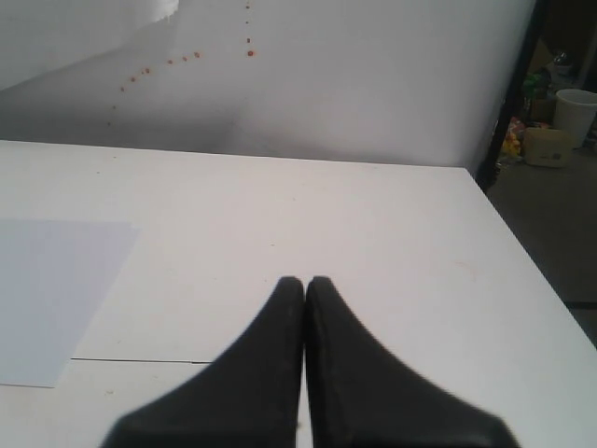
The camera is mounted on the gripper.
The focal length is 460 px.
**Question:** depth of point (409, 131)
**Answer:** 0.754m

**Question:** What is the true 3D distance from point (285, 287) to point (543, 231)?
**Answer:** 2.214m

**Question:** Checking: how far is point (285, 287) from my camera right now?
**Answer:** 0.108m

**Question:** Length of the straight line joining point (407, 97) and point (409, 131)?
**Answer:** 0.056m

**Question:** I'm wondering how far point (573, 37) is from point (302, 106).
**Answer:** 3.552m

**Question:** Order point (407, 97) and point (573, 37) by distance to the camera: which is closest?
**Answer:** point (407, 97)

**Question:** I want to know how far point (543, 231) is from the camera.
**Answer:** 2.038m

